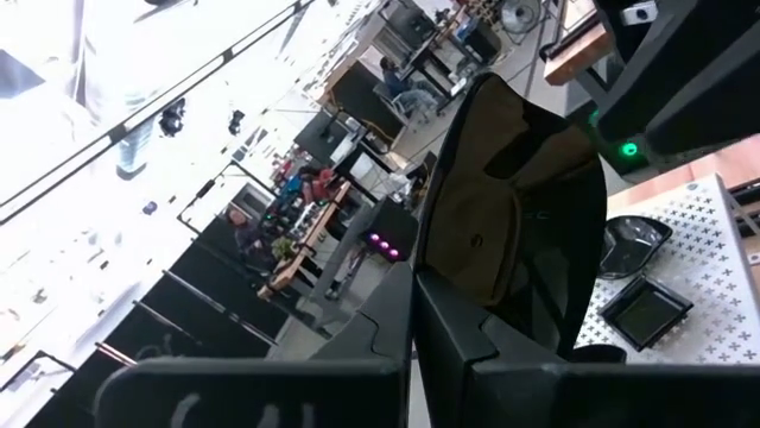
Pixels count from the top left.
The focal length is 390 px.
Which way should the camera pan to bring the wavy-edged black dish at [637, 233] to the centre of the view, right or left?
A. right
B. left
A.

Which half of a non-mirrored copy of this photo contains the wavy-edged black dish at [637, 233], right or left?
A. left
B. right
B.

